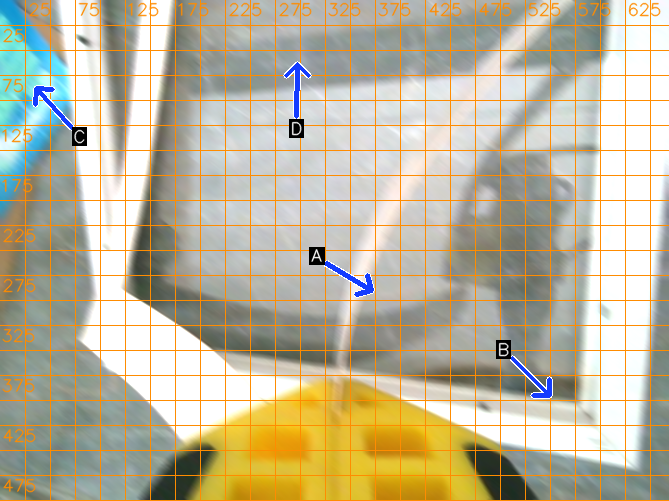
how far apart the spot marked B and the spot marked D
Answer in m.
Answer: 0.238
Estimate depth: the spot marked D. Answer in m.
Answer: 0.243
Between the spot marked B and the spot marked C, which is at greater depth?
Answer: spot marked C
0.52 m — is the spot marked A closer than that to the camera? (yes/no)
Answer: yes
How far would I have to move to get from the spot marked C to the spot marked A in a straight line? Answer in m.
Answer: 0.309
